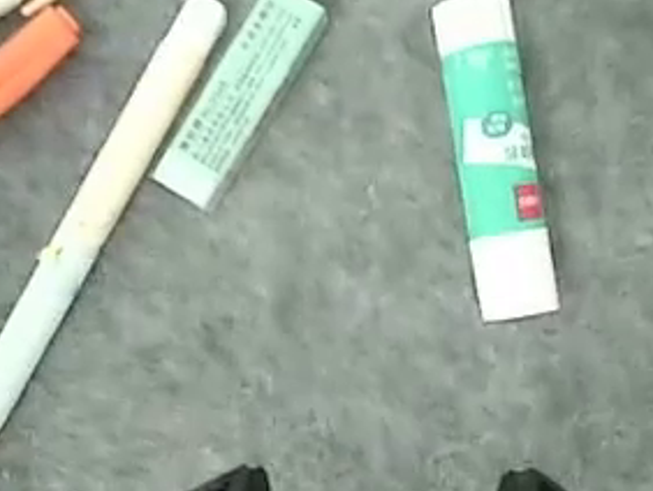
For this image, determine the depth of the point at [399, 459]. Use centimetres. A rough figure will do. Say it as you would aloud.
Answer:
twenty-eight centimetres
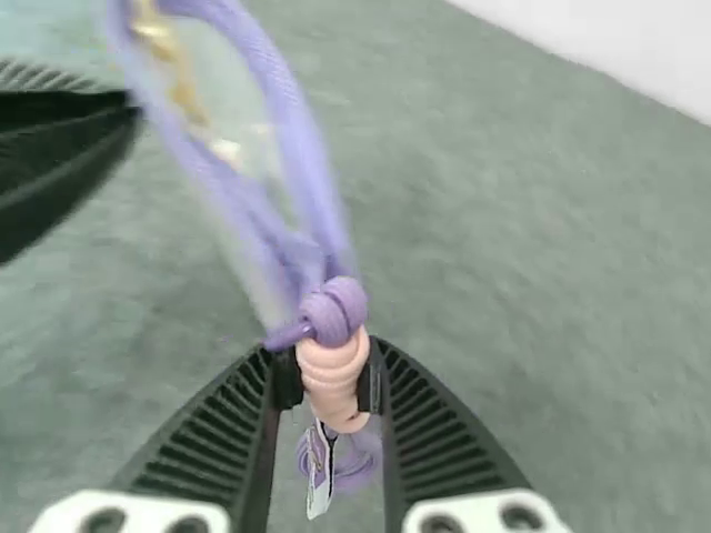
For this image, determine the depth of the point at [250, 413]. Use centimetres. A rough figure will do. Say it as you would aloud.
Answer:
ten centimetres
